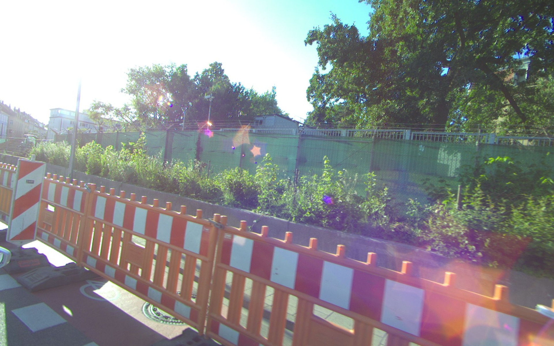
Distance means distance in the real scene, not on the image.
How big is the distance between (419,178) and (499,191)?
1609 mm

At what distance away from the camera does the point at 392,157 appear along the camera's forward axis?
24.8ft

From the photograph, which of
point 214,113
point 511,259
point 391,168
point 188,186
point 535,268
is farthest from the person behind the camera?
point 214,113

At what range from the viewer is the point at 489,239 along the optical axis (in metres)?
3.68

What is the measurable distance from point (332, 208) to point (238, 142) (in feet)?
20.5

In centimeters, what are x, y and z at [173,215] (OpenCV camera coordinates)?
(-273, 86, 739)

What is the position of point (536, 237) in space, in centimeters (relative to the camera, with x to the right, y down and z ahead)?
(338, 71, 372)

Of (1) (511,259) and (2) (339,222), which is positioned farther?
(2) (339,222)

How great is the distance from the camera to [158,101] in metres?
55.9

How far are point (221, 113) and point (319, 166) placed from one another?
101 feet

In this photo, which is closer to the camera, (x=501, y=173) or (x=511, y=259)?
(x=511, y=259)

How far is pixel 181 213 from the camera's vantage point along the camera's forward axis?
7189 mm

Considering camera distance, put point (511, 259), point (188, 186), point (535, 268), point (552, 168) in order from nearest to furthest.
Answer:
point (535, 268) < point (511, 259) < point (552, 168) < point (188, 186)

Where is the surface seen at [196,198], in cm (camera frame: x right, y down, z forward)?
(-208, 44, 720)

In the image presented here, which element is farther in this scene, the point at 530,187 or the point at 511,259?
the point at 530,187

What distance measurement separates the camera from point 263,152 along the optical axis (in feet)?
33.2

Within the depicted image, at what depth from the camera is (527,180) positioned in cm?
599

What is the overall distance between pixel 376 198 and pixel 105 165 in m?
10.6

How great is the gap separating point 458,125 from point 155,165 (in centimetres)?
812

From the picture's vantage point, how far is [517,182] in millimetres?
5968

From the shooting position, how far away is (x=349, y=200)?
16.5 ft

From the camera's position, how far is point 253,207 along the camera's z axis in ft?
22.4

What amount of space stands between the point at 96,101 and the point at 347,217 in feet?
194
